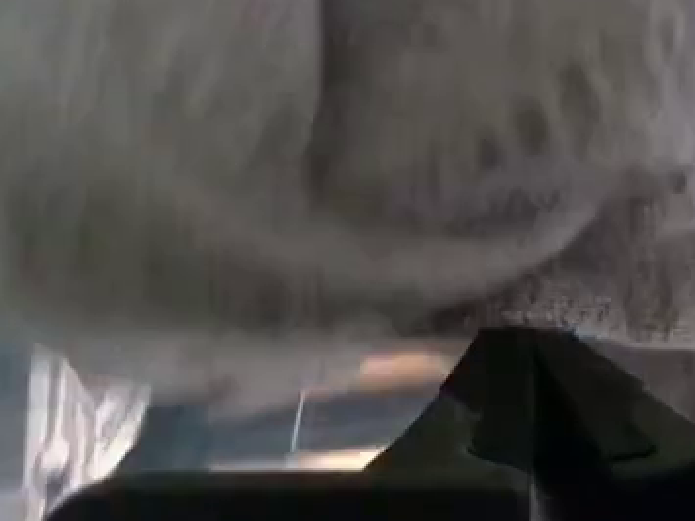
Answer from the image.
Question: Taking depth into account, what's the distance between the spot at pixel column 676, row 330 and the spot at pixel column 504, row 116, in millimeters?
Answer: 45

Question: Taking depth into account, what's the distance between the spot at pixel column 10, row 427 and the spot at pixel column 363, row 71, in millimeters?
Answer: 96

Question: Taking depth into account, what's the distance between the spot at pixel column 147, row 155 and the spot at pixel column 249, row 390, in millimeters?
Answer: 44

